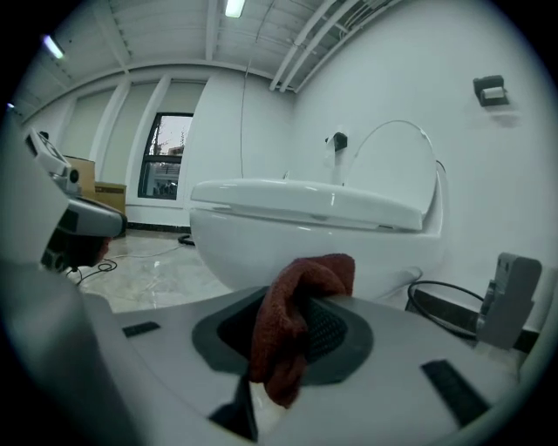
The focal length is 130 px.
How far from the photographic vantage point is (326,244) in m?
0.114

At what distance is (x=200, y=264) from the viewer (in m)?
0.793

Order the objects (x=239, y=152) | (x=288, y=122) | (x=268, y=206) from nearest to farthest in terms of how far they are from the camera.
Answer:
(x=268, y=206) → (x=239, y=152) → (x=288, y=122)

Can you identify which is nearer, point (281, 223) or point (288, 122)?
point (281, 223)

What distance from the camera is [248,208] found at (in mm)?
114

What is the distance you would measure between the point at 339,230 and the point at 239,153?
195.2 cm

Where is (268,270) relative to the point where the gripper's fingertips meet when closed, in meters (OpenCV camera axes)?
(-0.008, -0.008, 0.010)

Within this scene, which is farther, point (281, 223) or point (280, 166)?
point (280, 166)

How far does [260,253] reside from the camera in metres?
0.115

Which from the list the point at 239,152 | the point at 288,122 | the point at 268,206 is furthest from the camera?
the point at 288,122

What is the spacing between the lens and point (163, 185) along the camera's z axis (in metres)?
1.404

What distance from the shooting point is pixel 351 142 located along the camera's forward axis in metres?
0.898

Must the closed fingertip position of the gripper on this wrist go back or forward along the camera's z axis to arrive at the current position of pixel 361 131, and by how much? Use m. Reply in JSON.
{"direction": "forward", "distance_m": 0.698}

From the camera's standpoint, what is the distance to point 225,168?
1.627 m

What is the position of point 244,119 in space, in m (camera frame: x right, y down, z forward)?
(-0.592, -1.528, 1.636)

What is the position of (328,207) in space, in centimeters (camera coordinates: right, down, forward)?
(3.7, -1.2, 10.8)

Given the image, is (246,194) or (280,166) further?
(280,166)

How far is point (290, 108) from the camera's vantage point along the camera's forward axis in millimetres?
1881

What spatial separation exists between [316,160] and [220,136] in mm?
1362

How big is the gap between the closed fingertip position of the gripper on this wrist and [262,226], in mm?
50

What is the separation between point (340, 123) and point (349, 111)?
0.449 ft

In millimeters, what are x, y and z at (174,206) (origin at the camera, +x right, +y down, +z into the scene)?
(-1417, -206, 1417)

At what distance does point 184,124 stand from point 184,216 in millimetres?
1415

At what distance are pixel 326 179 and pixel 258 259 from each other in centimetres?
122.2

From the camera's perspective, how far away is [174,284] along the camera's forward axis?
51.1cm

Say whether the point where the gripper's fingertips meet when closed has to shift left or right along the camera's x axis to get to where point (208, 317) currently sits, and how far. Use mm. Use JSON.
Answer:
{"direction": "left", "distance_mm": 32}

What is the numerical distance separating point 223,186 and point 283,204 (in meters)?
0.063
